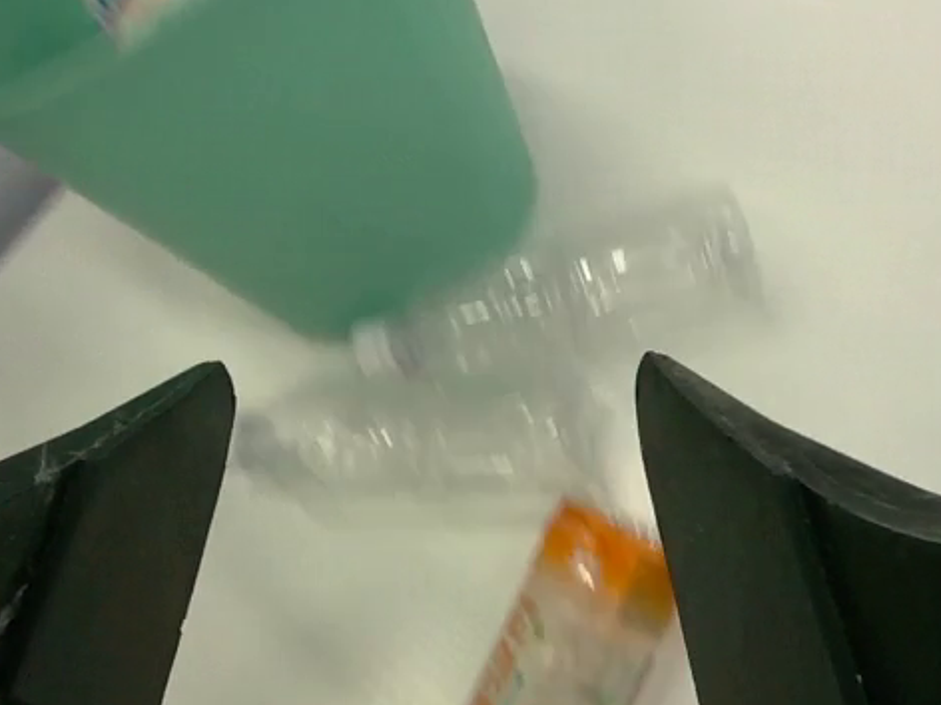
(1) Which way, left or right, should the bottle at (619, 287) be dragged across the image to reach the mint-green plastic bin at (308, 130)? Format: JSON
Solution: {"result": "left"}
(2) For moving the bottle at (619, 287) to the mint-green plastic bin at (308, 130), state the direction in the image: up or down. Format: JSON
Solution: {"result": "up"}
